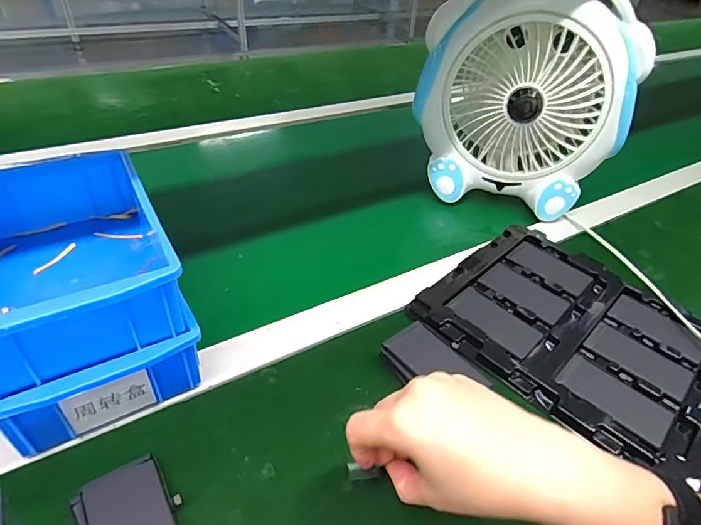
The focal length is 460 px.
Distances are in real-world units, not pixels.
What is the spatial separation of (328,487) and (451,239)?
428mm

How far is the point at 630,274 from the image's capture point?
0.509m

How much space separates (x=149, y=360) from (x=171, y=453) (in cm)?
6.6

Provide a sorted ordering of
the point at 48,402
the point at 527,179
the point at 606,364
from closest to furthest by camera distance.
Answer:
the point at 48,402 → the point at 606,364 → the point at 527,179

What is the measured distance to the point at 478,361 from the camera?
1.319 feet

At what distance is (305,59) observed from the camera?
1038 mm

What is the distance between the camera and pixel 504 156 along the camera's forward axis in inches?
22.81

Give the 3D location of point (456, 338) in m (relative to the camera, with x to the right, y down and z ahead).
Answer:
(0.098, 0.069, 0.418)

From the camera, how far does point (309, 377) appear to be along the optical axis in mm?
391

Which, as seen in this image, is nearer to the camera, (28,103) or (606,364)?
(606,364)

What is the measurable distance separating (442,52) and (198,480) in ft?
1.637

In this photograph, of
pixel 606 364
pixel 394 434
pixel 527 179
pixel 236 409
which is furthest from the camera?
pixel 527 179

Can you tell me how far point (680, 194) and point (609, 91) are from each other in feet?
0.843

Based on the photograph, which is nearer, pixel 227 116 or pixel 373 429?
pixel 373 429

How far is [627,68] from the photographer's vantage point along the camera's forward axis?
19.68 inches

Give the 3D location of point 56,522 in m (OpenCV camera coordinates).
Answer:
(-0.180, 0.160, 0.299)

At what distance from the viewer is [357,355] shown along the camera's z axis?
0.408 meters

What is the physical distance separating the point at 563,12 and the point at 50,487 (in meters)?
0.619

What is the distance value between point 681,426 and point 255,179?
0.621 metres

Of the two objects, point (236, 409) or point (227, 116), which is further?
point (227, 116)

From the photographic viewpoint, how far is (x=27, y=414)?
0.305m

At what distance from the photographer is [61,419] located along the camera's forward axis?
1.048ft

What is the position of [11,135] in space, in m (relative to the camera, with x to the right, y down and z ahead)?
(-0.498, -0.189, 0.708)
